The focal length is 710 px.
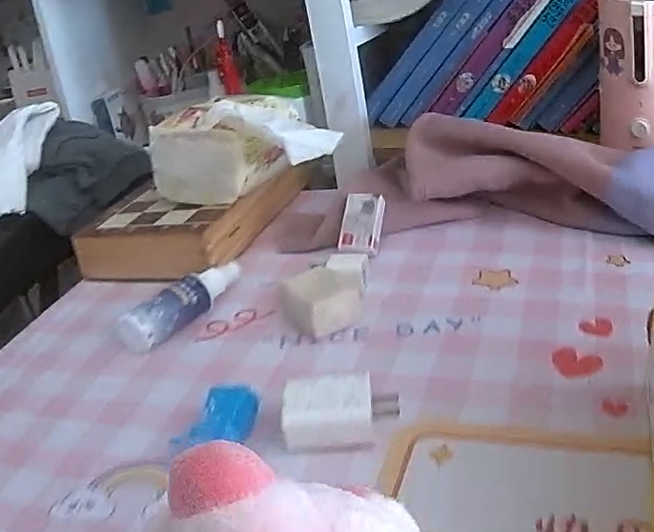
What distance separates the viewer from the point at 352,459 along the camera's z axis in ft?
1.280

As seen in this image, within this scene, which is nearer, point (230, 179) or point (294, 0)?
point (230, 179)

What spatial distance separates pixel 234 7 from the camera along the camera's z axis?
0.921 m

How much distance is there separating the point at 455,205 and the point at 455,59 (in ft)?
0.660

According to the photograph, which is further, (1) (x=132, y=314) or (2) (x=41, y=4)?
(2) (x=41, y=4)

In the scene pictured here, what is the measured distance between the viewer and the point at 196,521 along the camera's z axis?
11.0 centimetres

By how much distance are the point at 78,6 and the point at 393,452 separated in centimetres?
82.2

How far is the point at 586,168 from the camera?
1.918 feet

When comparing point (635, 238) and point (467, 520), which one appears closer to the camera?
point (467, 520)

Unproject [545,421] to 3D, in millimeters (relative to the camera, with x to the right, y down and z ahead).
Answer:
(129, 87, 396)

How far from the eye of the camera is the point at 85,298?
630 millimetres

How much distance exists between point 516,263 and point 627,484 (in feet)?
0.860

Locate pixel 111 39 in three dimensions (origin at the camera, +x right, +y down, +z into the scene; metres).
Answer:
(-0.315, -0.352, 1.006)

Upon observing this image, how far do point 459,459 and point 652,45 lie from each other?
44.6cm

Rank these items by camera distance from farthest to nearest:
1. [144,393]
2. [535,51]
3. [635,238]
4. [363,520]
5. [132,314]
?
[535,51] > [635,238] > [132,314] > [144,393] > [363,520]

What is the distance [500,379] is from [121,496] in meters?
0.243

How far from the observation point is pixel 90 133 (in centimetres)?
83.4

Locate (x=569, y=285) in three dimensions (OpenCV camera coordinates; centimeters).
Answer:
(18.8, 1.0, 53.4)

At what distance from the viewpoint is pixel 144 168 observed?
0.823 m

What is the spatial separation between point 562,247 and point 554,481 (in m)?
0.284

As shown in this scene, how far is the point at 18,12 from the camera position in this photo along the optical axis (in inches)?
45.28

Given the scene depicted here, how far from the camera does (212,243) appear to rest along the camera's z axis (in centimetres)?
60.9

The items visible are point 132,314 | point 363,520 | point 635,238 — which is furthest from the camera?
point 635,238
